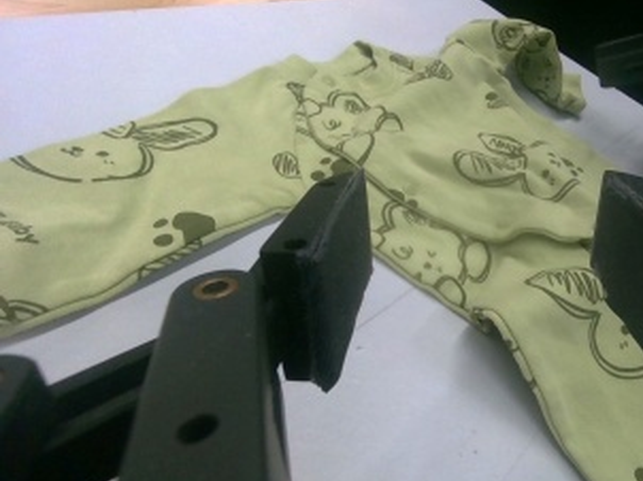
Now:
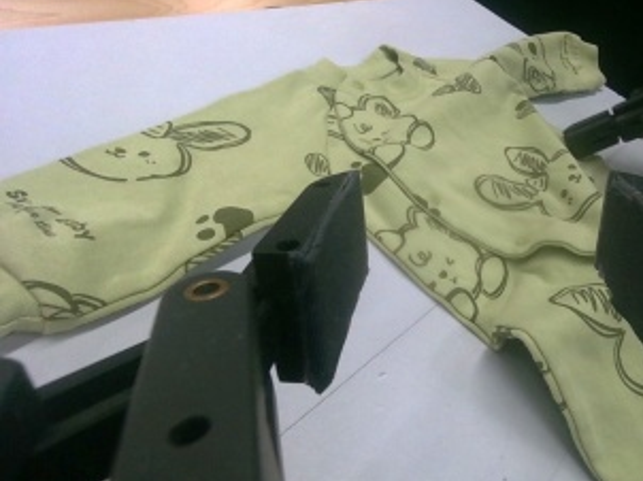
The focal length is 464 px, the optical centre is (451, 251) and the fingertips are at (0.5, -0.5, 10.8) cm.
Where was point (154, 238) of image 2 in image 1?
[106, 243]
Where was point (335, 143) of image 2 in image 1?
[303, 140]
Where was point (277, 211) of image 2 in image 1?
[243, 218]
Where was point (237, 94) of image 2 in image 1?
[203, 91]
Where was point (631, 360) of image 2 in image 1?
[606, 342]
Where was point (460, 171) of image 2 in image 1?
[434, 159]
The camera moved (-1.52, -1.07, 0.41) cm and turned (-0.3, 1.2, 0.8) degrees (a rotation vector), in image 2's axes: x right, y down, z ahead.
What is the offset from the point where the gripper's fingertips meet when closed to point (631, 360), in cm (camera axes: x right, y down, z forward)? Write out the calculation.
Same point in image 1: (606, 342)
Lens distortion: small
Without the rotation = (606, 342) rotated by (0.3, -1.2, -0.8) degrees = (596, 337)
Disparity in x = 596 - 631 = -35 px
Pixels from centre = 596 - 451 = 145 px
Depth = (focal length * move right - pixels from centre * move ahead) / disparity = (464 * (-1.52) - 145 * 0.41) / (-35) = (-705.28 - 59.45) / (-35) = -764.73 / (-35) = 21.8 cm
Right of the camera = (x - centre x) * depth / focal length = (631 - 451) * 21.8 / 464 = 8.5 cm
Down from the camera = (y - centre y) * depth / focal length = (360 - 251) * 21.8 / 464 = 5.1 cm
Offset = (right, down, depth) - fingertips = (8.5, 5.1, 21.8) - (0.5, -0.5, 10.8) = (8.0, 5.6, 11.0) cm
Would the fingertips close on that exact spot? no
